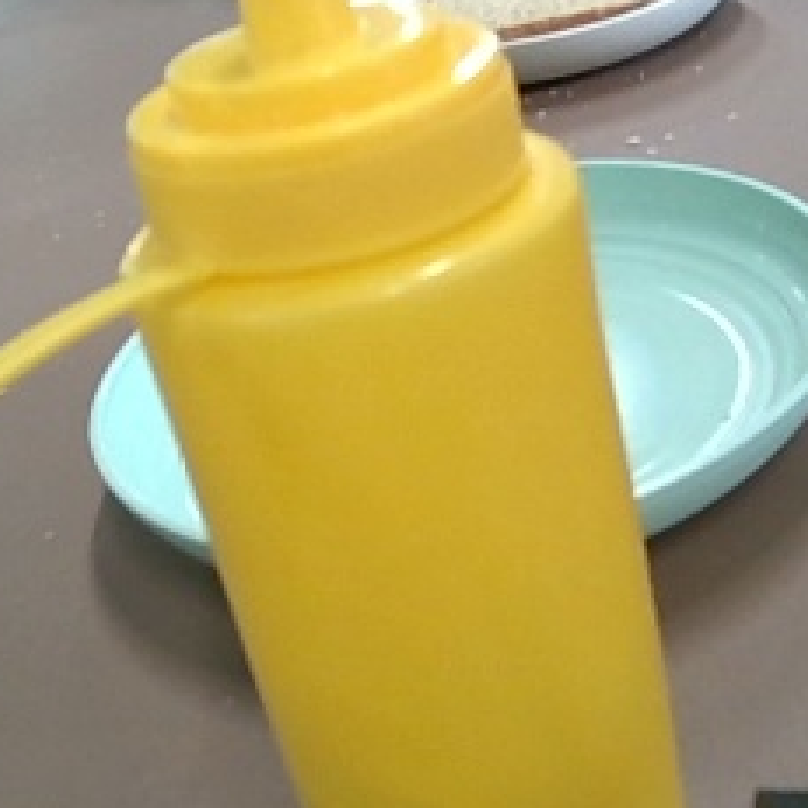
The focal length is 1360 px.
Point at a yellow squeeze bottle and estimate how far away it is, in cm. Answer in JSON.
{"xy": [386, 355], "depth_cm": 12.2}
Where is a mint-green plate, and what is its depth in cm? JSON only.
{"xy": [725, 281], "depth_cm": 37.7}
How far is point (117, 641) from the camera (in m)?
0.30
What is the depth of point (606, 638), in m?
0.15
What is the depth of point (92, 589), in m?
0.32
